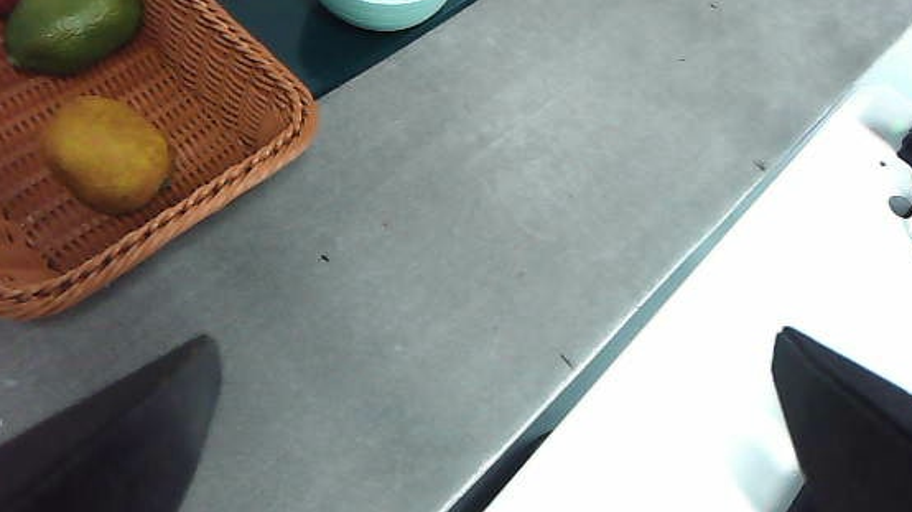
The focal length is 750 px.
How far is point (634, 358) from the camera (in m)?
0.452
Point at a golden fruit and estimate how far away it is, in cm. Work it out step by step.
Pixel: (104, 152)
Edges: (74, 194), (137, 114)
Apparent size = sqrt((137 - 74)^2 + (194 - 114)^2) = 102 px
Actual size ≈ 5.5 cm
Depth = focal length * actual size / apparent size = 750 * 5.5 / 102 = 40.4 cm
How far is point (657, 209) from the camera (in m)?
0.513
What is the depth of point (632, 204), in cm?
51.1
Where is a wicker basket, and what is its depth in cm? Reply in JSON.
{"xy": [224, 130], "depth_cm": 47.5}
